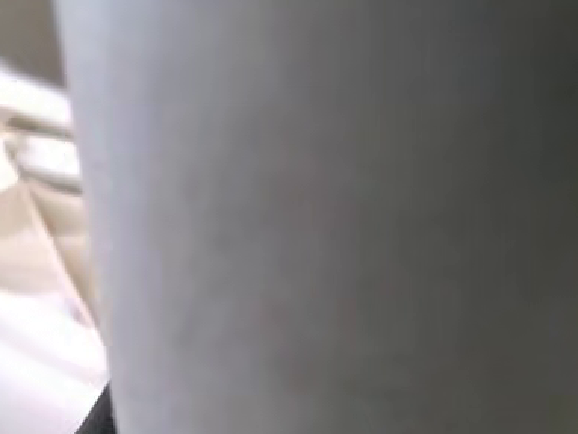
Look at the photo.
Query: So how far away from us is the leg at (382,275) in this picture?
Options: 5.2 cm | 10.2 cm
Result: 5.2 cm
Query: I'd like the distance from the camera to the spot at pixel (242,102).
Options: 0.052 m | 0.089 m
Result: 0.052 m
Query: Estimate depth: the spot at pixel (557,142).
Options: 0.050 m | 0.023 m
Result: 0.050 m
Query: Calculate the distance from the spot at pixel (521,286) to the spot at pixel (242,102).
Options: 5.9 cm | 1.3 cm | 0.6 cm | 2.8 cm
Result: 2.8 cm
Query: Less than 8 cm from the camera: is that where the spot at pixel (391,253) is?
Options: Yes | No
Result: Yes
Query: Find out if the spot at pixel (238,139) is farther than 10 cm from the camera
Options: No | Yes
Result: No
